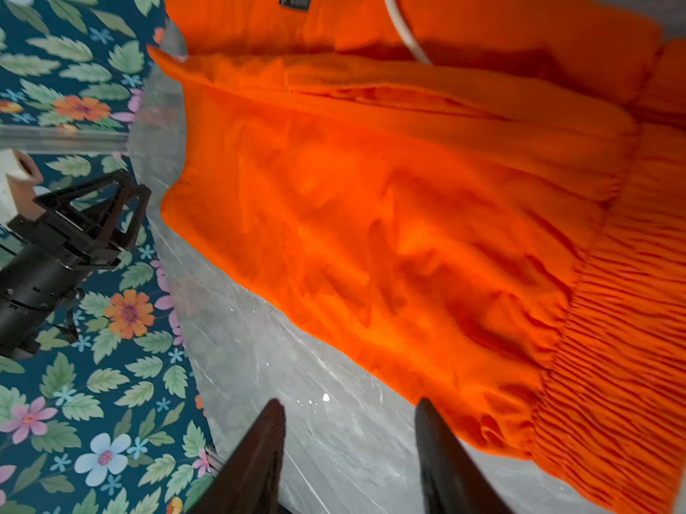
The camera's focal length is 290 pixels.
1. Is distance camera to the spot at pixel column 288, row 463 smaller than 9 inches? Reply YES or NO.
NO
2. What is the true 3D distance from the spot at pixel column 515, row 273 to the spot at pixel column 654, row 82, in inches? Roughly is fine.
3 inches
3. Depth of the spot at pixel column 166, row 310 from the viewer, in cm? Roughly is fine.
73 centimeters
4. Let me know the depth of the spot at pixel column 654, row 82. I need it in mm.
108 millimeters
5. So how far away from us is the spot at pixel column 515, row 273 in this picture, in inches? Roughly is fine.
6 inches
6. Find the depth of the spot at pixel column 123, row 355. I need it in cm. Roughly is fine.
66 centimeters
